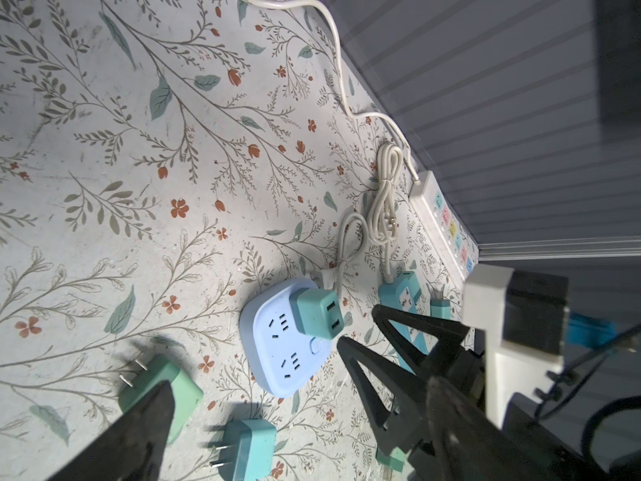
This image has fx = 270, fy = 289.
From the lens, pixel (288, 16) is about 35.1 centimeters away.
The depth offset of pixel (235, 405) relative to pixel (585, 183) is -34.7 centimeters.
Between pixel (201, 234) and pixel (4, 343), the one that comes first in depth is pixel (4, 343).
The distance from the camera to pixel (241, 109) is 28.9 centimeters.
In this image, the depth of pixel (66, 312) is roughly 17.4 centimeters.
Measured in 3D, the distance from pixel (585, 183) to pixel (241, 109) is 71.3 centimeters.
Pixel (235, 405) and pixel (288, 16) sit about 43.8 centimeters from each other.
